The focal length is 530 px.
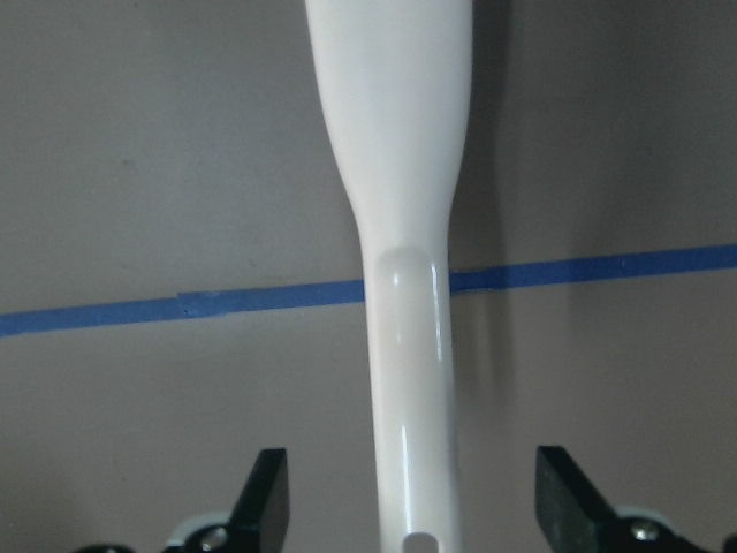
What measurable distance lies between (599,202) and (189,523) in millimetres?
235

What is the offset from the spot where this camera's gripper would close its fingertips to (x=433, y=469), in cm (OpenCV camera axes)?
(0.5, -0.6, -1.3)

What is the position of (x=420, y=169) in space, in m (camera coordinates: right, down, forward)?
(0.011, -0.026, 0.132)

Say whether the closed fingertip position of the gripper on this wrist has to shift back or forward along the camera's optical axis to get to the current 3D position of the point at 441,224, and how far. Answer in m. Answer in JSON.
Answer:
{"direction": "back", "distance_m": 0.020}

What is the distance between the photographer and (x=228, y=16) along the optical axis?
16.8 centimetres

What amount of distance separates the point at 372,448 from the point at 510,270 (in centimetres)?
10.3

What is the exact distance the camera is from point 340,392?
228mm

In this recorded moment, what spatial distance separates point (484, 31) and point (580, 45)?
3.2 cm

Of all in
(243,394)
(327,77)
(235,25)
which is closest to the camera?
(327,77)

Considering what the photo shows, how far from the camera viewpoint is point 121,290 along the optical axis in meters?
0.209

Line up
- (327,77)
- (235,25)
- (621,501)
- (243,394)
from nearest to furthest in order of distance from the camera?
(327,77)
(235,25)
(243,394)
(621,501)

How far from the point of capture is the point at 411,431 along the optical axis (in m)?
0.144

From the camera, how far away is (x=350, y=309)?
21.1 centimetres

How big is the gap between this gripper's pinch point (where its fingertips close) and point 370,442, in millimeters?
82

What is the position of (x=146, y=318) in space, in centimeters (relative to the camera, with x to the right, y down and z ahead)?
(-9.2, 1.8, 21.4)

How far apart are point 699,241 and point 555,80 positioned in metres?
0.084

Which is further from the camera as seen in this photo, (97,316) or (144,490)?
(144,490)

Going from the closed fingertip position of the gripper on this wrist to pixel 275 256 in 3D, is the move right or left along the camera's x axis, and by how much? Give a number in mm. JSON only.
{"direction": "left", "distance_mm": 49}

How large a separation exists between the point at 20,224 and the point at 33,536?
171 mm

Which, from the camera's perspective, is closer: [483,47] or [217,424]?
[483,47]

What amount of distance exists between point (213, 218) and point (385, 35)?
0.342ft

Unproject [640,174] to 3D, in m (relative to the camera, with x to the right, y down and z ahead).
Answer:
(0.094, -0.035, 0.188)

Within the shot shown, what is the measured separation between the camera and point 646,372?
22.3 cm

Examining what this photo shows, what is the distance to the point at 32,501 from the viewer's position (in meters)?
0.257

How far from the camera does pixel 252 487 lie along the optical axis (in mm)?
128

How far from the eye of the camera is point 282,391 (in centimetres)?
22.8
